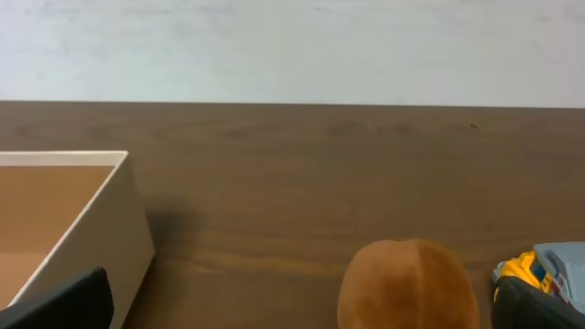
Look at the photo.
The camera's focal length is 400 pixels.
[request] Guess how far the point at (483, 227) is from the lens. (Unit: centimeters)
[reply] 36.2
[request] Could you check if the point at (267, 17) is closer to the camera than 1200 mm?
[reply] yep
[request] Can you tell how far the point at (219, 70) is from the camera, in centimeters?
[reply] 59.7
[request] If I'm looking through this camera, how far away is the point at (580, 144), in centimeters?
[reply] 48.1
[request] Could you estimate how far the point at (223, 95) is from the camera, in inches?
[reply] 24.3
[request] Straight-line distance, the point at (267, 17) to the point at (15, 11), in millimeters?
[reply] 373
